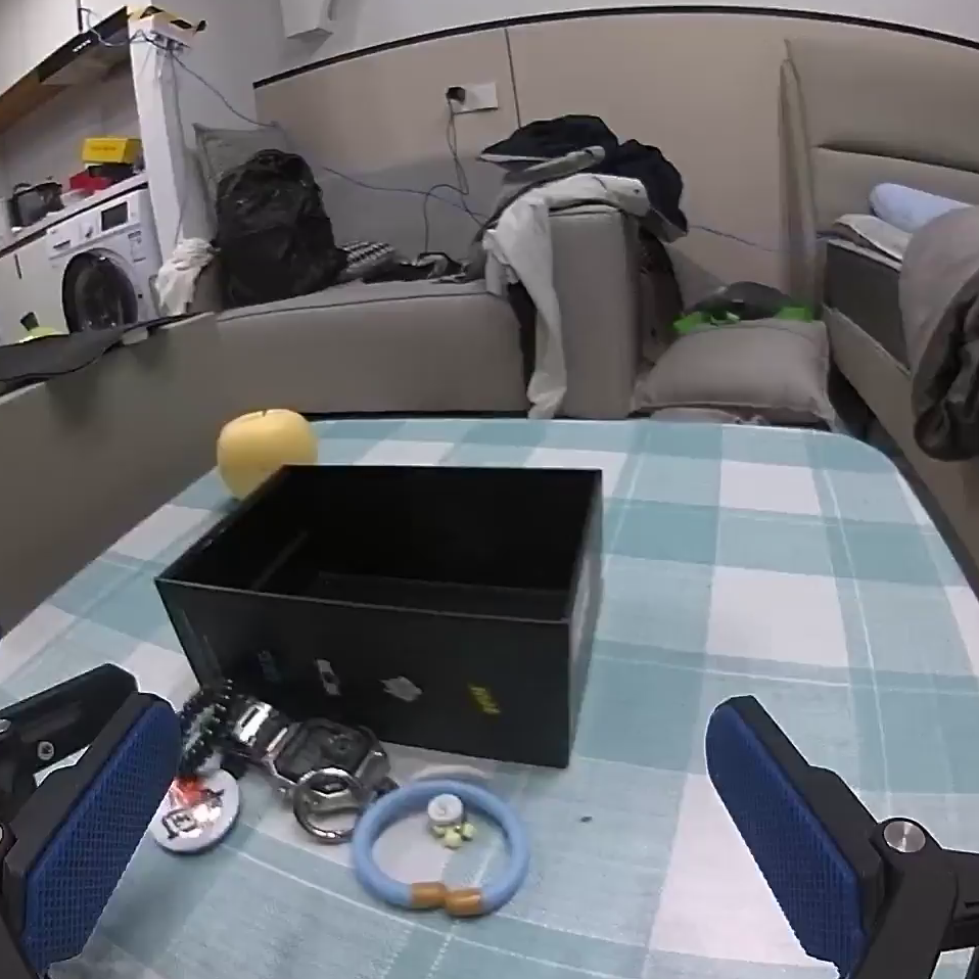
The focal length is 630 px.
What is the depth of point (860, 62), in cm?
118.0
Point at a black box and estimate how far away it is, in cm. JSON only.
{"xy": [414, 562], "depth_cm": 34.5}
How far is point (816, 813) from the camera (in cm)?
6.9
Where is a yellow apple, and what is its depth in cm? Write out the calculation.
Position in the image: (261, 441)
Edges: (219, 467), (309, 424)
Size in pixels = √((309 − 219)² + (467 − 424)²) = 100 px
Real size ≈ 7.3 cm
Depth = focal length × real size / size in pixels = 630 × 7.3 / 100 = 46.0 cm
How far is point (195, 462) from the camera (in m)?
0.587
